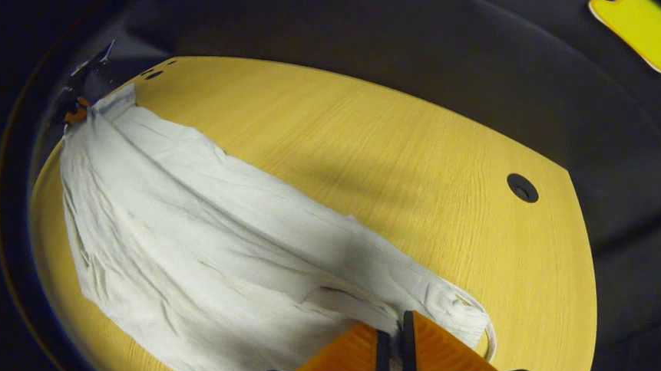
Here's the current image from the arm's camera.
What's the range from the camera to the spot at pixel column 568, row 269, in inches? About 6.3 in.
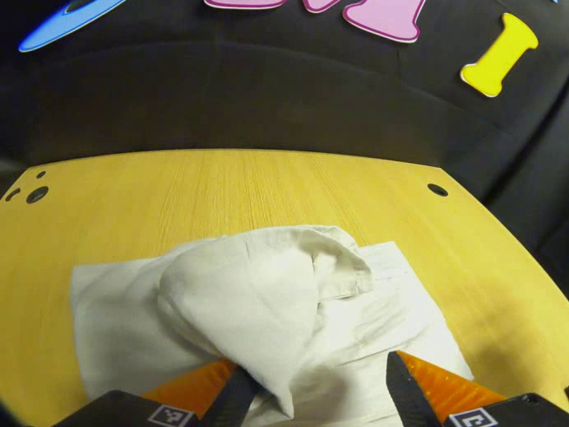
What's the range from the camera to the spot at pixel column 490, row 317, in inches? About 10.0 in.
